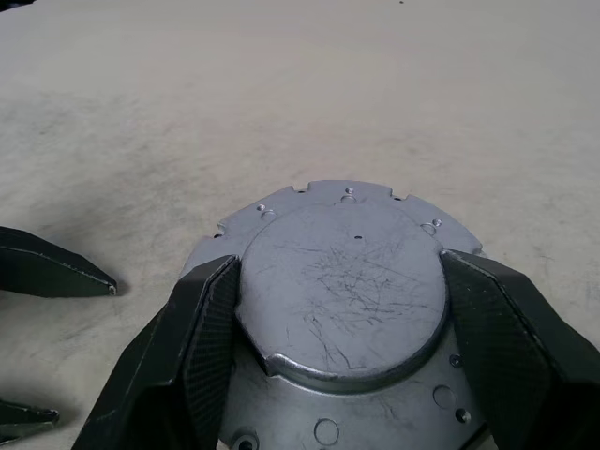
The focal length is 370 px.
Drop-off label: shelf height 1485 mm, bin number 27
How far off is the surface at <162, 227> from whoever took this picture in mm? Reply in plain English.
The camera is separated from the surface at <162, 227> by 170 mm.
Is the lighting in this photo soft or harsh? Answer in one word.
Soft
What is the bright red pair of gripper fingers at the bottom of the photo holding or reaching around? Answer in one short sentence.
The gripper fingers are black, not bright red, and they are on either side of a round grey metal object.
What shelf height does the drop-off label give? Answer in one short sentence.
The label gives a shelf height of 1485 mm.
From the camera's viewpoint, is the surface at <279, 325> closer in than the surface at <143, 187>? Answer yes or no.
Yes
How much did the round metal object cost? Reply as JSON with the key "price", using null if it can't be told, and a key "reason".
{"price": null, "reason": "The photo doesn't show what the object cost."}
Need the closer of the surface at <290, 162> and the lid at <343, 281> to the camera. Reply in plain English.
Depth-wise, of the surface at <290, 162> and the lid at <343, 281>, the nearer is the lid at <343, 281>.
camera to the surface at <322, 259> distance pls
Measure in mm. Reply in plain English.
From where the picture was taken, the surface at <322, 259> is about 102 mm away.
